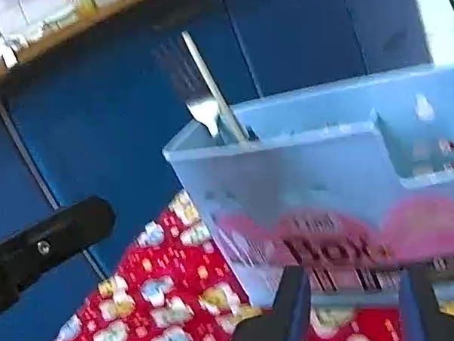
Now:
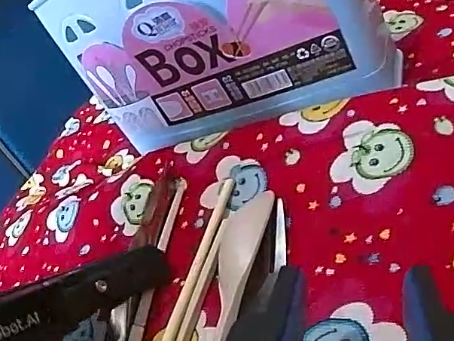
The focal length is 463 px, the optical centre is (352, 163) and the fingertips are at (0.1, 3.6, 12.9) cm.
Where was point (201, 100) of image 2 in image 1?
[333, 280]
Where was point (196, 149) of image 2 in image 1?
[322, 320]
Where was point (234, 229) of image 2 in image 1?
out of view
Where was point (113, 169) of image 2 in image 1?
[218, 307]
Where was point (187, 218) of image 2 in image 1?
out of view
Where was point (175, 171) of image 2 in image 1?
[301, 338]
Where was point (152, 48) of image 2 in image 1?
[301, 236]
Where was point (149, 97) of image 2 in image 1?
[281, 267]
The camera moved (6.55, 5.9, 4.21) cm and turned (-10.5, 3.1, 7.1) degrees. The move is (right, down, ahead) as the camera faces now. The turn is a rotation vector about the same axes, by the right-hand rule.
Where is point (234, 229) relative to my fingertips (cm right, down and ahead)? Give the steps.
Same point in image 1: out of view, so can't triangulate
Depth by eye ~ 20.1 cm
Right of the camera ~ -5.2 cm
Down from the camera ~ 3.0 cm
Offset = (right, down, depth) - fingertips = (-5.2, 3.0, 20.1) - (0.1, 3.6, 12.9) = (-5.3, -0.6, 7.2) cm
Between the fingers? no
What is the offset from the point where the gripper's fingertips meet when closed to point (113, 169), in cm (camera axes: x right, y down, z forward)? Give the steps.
Same point in image 1: (218, 307)
Lens distortion: too large to triangulate
Depth by eye ~ 31.1 cm
Right of the camera ~ -17.7 cm
Down from the camera ~ 0.5 cm
Offset = (right, down, depth) - fingertips = (-17.7, 0.5, 31.1) - (0.1, 3.6, 12.9) = (-17.8, -3.1, 18.2) cm
Between the fingers? no
